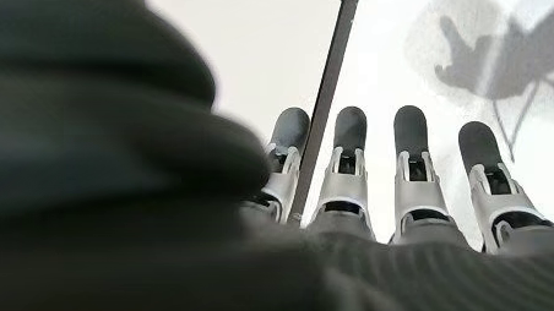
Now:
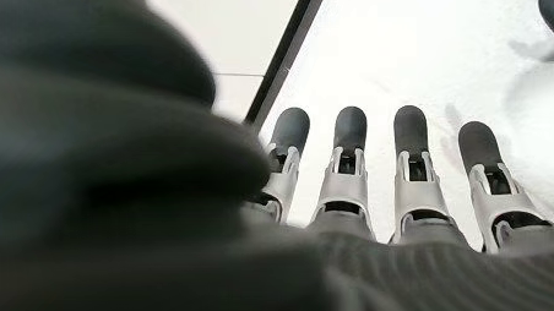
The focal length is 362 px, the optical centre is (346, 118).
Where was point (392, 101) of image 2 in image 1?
hidden
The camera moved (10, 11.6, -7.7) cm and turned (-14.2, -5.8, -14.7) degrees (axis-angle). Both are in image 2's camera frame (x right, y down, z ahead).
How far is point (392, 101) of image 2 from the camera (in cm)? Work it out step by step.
Match in image 1: hidden, so can't triangulate
Depth by eye ≈ 66.2 cm
